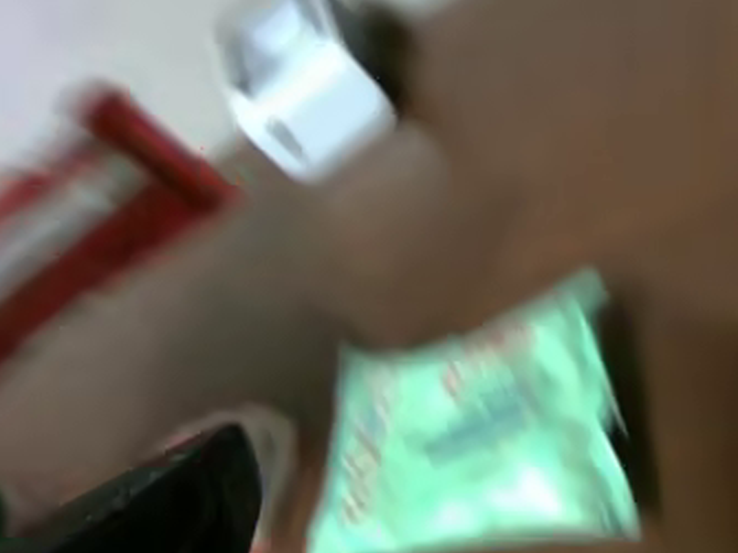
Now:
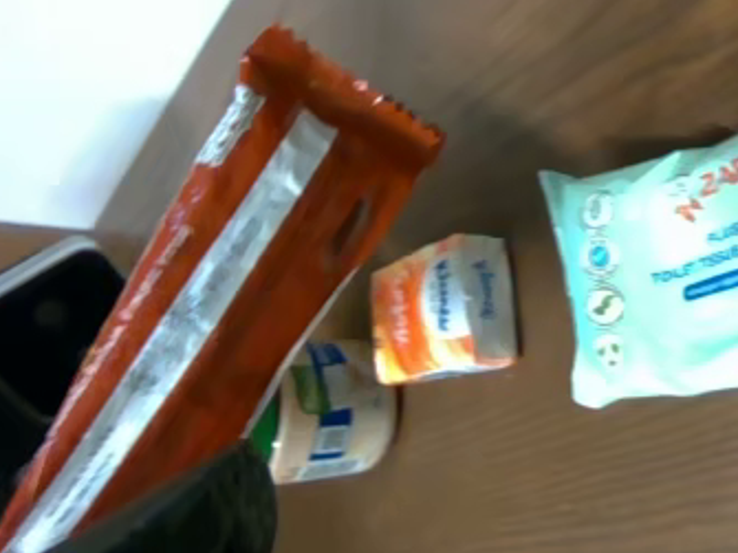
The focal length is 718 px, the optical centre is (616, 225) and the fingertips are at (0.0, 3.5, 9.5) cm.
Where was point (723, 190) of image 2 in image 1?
[479, 367]
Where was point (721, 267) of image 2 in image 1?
[462, 431]
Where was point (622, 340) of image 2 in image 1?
[366, 495]
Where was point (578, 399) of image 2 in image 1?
out of view
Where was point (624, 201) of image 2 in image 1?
[402, 372]
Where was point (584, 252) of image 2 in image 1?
[357, 413]
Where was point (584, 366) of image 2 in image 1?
[328, 520]
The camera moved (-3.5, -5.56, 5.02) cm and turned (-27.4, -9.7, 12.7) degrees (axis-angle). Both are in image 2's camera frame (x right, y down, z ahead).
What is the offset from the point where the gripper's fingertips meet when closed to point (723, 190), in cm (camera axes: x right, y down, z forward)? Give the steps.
Match in image 1: (479, 367)
Lens distortion: small
With the camera's turn undone = (479, 367) rotated by (27.4, 9.7, -12.7) degrees = (598, 32)
Parallax in y = 32 - 190 = -158 px
Pixels from centre = 32 - 225 = -193 px
Depth = (focal length · move down - pixels from centre · move ahead) / parallax = (718 · (-5.56) - (-193) · 5.02) / (-158) = (-3992.08 - (-968.86)) / (-158) = -3023.22 / (-158) = 19.1 cm
Right of the camera = (x - centre x) · depth / focal length = (723 - 616) · 19.1 / 718 = 2.8 cm
Down from the camera = (y - centre y) · depth / focal length = (190 - 225) · 19.1 / 718 = -0.9 cm
From the fingertips = (right, down, depth) - fingertips = (2.8, -0.9, 19.1) - (0.0, 3.5, 9.5) = (2.8, -4.4, 9.6) cm
Between the fingers? no
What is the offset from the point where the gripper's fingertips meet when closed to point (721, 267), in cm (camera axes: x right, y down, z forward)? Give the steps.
Match in image 1: (462, 431)
Lens distortion: small
With the camera's turn undone = (462, 431) rotated by (27.4, 9.7, -12.7) degrees = (598, 96)
Parallax in y = 96 - 267 = -171 px
Pixels from centre = 96 - 225 = -129 px
Depth = (focal length · move down - pixels from centre · move ahead) / parallax = (718 · (-5.56) - (-129) · 5.02) / (-171) = (-3992.08 - (-647.58)) / (-171) = -3344.5 / (-171) = 19.6 cm
Right of the camera = (x - centre x) · depth / focal length = (721 - 616) · 19.6 / 718 = 2.9 cm
Down from the camera = (y - centre y) · depth / focal length = (267 - 225) · 19.6 / 718 = 1.1 cm
From the fingertips = (right, down, depth) - fingertips = (2.9, 1.1, 19.6) - (0.0, 3.5, 9.5) = (2.9, -2.4, 10.1) cm
Between the fingers? no
